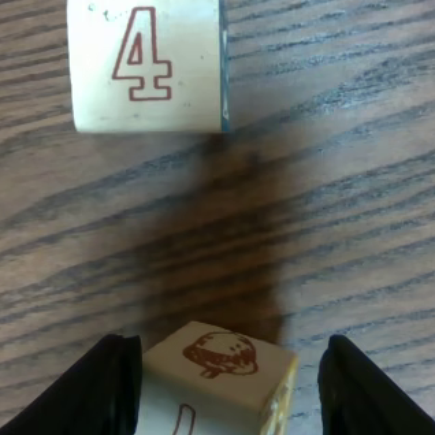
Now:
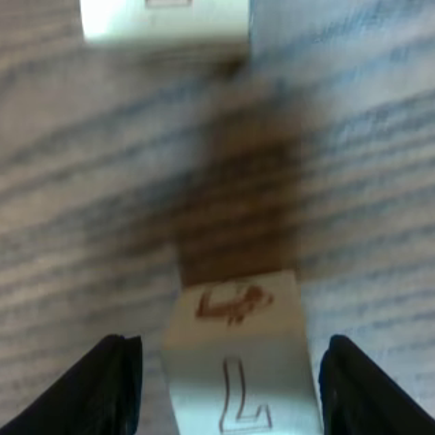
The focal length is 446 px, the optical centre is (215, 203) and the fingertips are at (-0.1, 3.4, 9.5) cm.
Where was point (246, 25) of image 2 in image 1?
[219, 117]
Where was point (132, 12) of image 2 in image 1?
[117, 105]
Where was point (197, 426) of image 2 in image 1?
out of view
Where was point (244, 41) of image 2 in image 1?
[217, 130]
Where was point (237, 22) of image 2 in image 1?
[210, 117]
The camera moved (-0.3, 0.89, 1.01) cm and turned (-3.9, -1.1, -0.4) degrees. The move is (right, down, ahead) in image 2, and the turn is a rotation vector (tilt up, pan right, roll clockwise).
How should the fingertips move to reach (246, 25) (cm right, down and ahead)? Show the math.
In image 1: (219, 117)
Lens distortion: small
Corrected for the turn = (219, 117) rotated by (3.9, 1.1, 0.4) degrees = (228, 85)
Shift in y = 85 - 25 = 60 px
Pixels from centre = 85 - 203 = -118 px
Depth = (focal length * move down - pixels from centre * move ahead) / shift = (446 * 0.89 - (-118) * 1.01) / 60 = (396.94 - (-119.18)) / 60 = 516.12 / 60 = 8.6 cm
Right of the camera = (x - centre x) * depth / focal length = (246 - 215) * 8.6 / 446 = 0.6 cm
Down from the camera = (y - centre y) * depth / focal length = (25 - 203) * 8.6 / 446 = -3.4 cm
From the fingertips = (right, down, depth) - fingertips = (0.6, -3.4, 8.6) - (-0.1, 3.4, 9.5) = (0.7, -6.8, -0.9) cm
Between the fingers? no
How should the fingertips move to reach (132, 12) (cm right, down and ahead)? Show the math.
In image 1: (117, 105)
Lens distortion: small
Corrected for the turn = (117, 105) rotated by (3.9, 1.1, 0.4) degrees = (125, 72)
Shift in y = 72 - 12 = 60 px
Pixels from centre = 72 - 203 = -131 px
Depth = (focal length * move down - pixels from centre * move ahead) / shift = (446 * 0.89 - (-131) * 1.01) / 60 = (396.94 - (-132.31)) / 60 = 529.25 / 60 = 8.8 cm
Right of the camera = (x - centre x) * depth / focal length = (132 - 215) * 8.8 / 446 = -1.6 cm
Down from the camera = (y - centre y) * depth / focal length = (12 - 203) * 8.8 / 446 = -3.8 cm
From the fingertips = (right, down, depth) - fingertips = (-1.6, -3.8, 8.8) - (-0.1, 3.4, 9.5) = (-1.5, -7.2, -0.7) cm
Between the fingers? no
